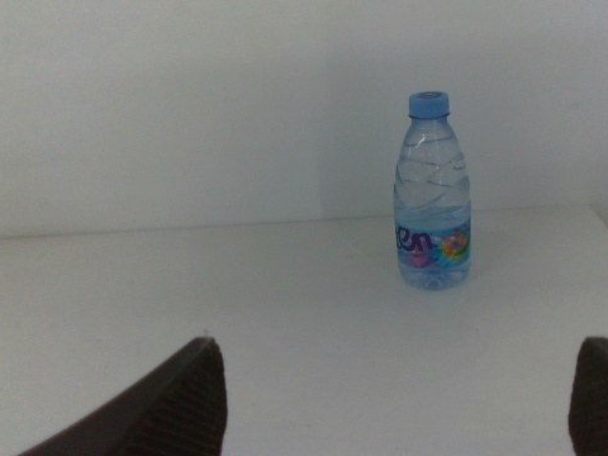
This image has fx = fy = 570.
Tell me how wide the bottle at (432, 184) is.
It measures about 6cm.
